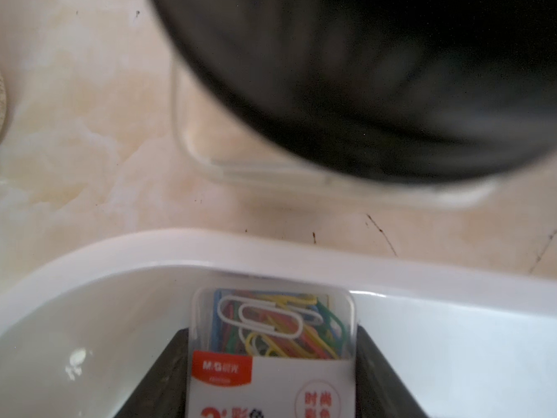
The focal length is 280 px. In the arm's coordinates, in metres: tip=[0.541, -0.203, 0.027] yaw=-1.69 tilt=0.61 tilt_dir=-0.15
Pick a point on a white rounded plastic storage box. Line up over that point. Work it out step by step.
White rounded plastic storage box: pixel (526, 362)
Where the gripper would land: (264, 346)
Offset right in the picture ≈ 0.093 m
Offset up in the picture ≈ -0.007 m
Picture right, in the arm's axes = (cos(yaw), sin(yaw)) = (cos(-1.69), sin(-1.69)) = (-0.119, -0.993)
Picture up, in the arm's axes = (-sin(yaw), cos(yaw)) = (0.993, -0.119)
Move = offset right · picture right + offset up · picture up = 0.093 · (-0.119, -0.993) + (-0.007) · (0.993, -0.119) = (-0.018, -0.092) m
Target = tip + move = (0.541, -0.203) + (-0.018, -0.092) = (0.523, -0.295) m
Length of the move = √((-0.018)² + (-0.092)²) = 0.094 m
Lined up already (within 0.02 m)? 0.094 ≥ 0.02, so no
